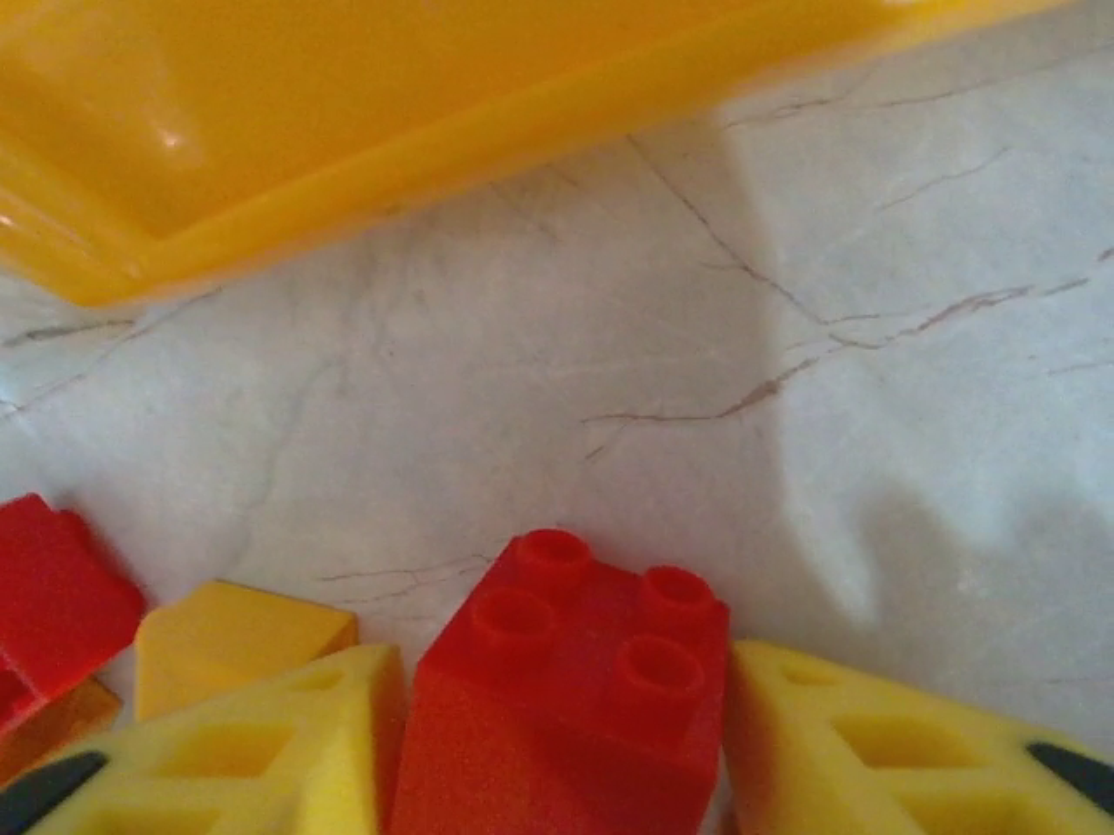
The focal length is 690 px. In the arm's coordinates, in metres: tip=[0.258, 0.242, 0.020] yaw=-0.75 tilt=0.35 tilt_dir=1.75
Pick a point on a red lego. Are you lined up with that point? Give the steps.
Red lego: at (575, 679)
Where the gripper would land: (559, 677)
Gap right in the picture ≈ 0.006 m
Gap up in the picture ≈ 0.013 m
Picture right, in the arm's axes = (cos(yaw), sin(yaw)) = (cos(-0.75), sin(-0.75)) = (0.732, -0.682)
Picture up, in the arm's axes = (-sin(yaw), cos(yaw)) = (0.682, 0.732)
Move = gap right × picture right + gap up × picture up = 0.006 × (0.732, -0.682) + 0.013 × (0.682, 0.732) = (0.013, 0.005) m
Goal = tip + move = (0.258, 0.242) + (0.013, 0.005) = (0.271, 0.247) m
Distance to move = √(0.013² + 0.005²) = 0.014 m
Lined up (within 0.02 m)? 0.014 < 0.02, so yes
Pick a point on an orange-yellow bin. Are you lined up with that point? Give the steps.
Orange-yellow bin: at (434, 124)
Where the gripper would land: (559, 677)
Gap right in the picture ≈ -0.001 m
Gap up in the picture ≈ 0.065 m
Picture right, in the arm's axes = (cos(yaw), sin(yaw)) = (cos(-0.75), sin(-0.75)) = (0.732, -0.682)
Picture up, in the arm's axes = (-sin(yaw), cos(yaw)) = (0.682, 0.732)
Move = gap right × picture right + gap up × picture up = -0.001 × (0.732, -0.682) + 0.065 × (0.682, 0.732) = (0.044, 0.048) m
Goal = tip + move = (0.258, 0.242) + (0.044, 0.048) = (0.302, 0.290) m
Distance to move = √(0.044² + 0.048²) = 0.065 m
Lined up (within 0.02 m)? 0.065 ≥ 0.02, so no
